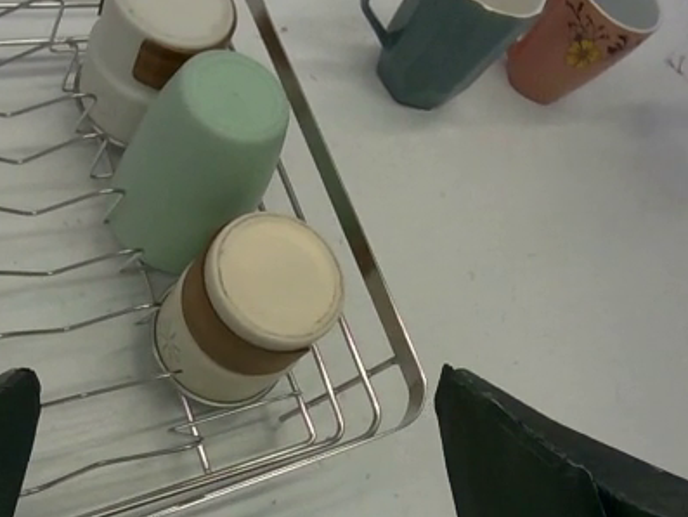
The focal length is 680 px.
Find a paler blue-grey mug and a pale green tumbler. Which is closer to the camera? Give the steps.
Paler blue-grey mug: pixel (444, 52), depth ≈ 46.4 cm
Pale green tumbler: pixel (198, 163), depth ≈ 30.0 cm
Compare the depths: 30.0 < 46.4
Closer: pale green tumbler
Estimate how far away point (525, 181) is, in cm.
53.6
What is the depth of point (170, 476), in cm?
35.5
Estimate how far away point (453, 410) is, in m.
0.132
